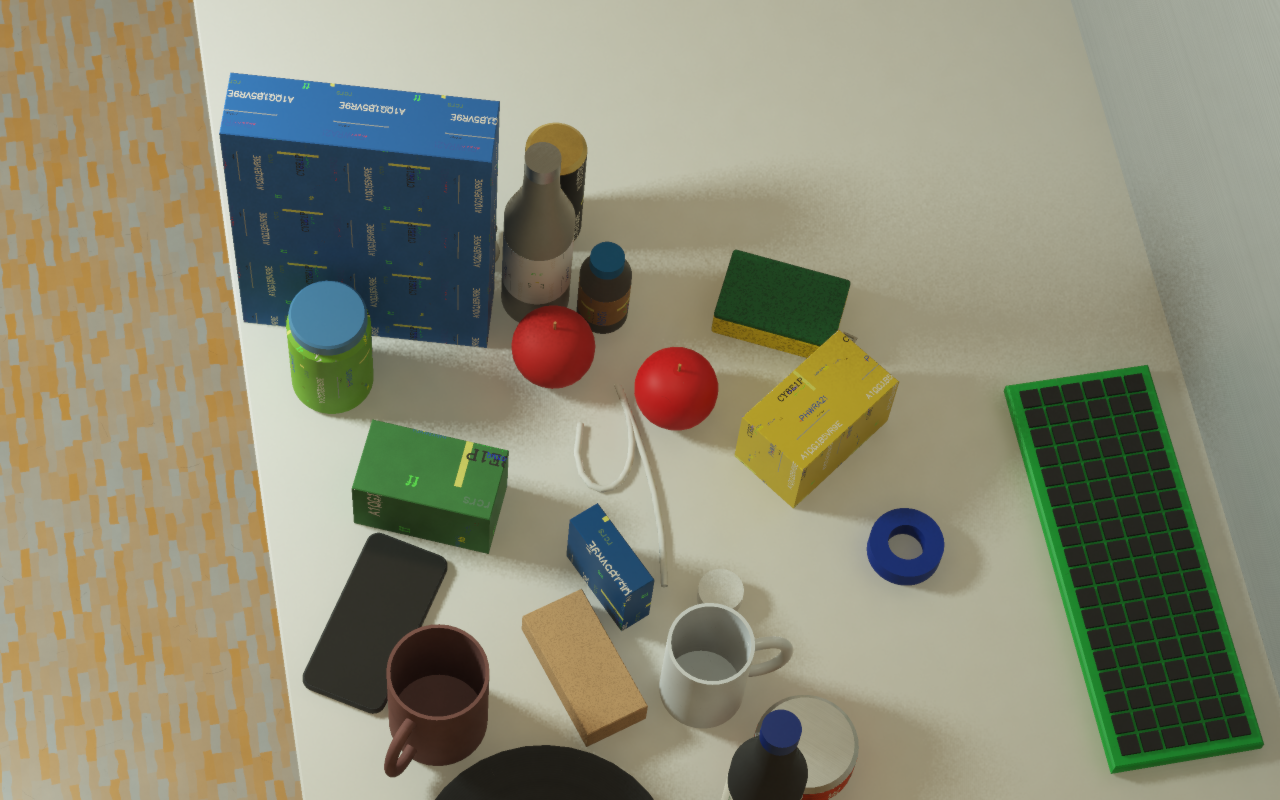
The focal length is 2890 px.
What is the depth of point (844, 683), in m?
2.393
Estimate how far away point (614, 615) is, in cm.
239.5
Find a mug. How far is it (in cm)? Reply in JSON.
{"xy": [436, 697], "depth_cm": 236.1}
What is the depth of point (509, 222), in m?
2.407
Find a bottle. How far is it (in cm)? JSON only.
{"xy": [537, 237], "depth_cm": 239.8}
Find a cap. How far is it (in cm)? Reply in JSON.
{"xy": [721, 589], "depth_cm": 240.7}
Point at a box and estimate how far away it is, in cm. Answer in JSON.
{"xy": [584, 667], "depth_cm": 235.4}
